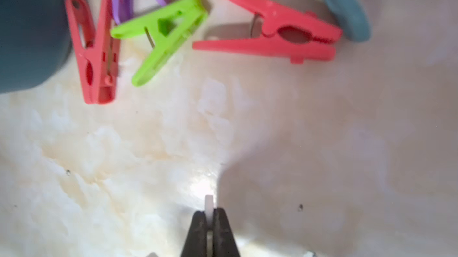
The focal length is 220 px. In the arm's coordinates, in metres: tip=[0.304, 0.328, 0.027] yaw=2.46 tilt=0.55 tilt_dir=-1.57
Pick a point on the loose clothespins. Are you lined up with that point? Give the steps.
Loose clothespins: pixel (169, 37)
Where the gripper would land: (224, 209)
Gap right in the picture: about -0.022 m
Gap up in the picture: about 0.078 m
Picture right, in the arm's axes = (cos(yaw), sin(yaw)) = (cos(2.46), sin(2.46)) = (-0.777, 0.630)
Picture up, in the arm's axes = (-sin(yaw), cos(yaw)) = (-0.630, -0.777)
Move = gap right * picture right + gap up * picture up = -0.022 * (-0.777, 0.630) + 0.078 * (-0.630, -0.777) = (-0.032, -0.074) m
Goal = tip + move = (0.304, 0.328) + (-0.032, -0.074) = (0.272, 0.254) m
Length of the move = sqrt((-0.032)^2 + (-0.074)^2) = 0.081 m
Lined up (within 0.02 m)? 0.081 >= 0.02, so no
